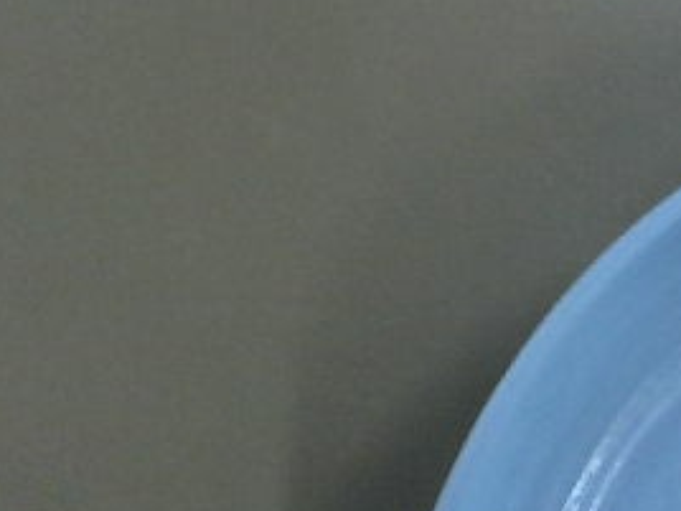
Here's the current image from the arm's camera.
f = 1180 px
If I'm looking through this camera, how far away is pixel (367, 52)? Round it. 0.18 meters.
If I'm looking through this camera, how far away is pixel (125, 74)? Round it. 0.18 meters.
If I'm looking through this camera, how far away is pixel (115, 382)? Round it. 0.18 meters.
If I'm looking through this camera, how far away is pixel (138, 11)? Round it. 0.18 meters.
